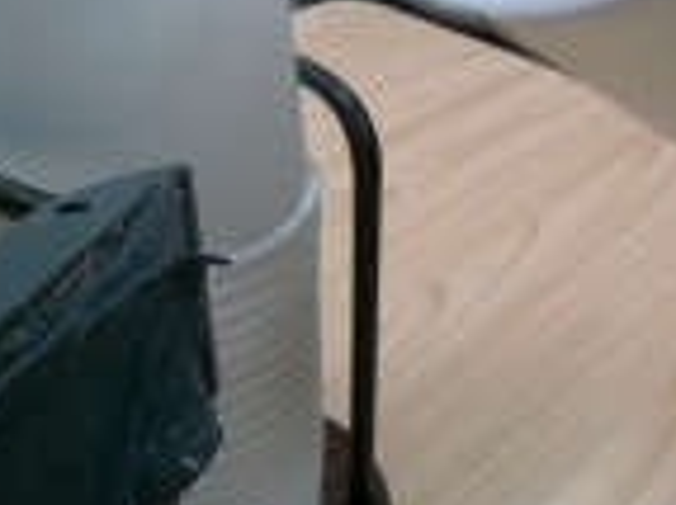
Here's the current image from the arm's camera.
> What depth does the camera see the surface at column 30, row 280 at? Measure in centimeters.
8.1 cm
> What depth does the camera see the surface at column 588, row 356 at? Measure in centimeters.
35.9 cm
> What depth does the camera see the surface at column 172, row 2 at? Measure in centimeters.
18.8 cm
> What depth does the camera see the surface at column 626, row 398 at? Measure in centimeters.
33.9 cm
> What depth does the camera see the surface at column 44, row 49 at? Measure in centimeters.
19.0 cm
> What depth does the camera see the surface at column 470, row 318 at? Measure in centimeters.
38.0 cm
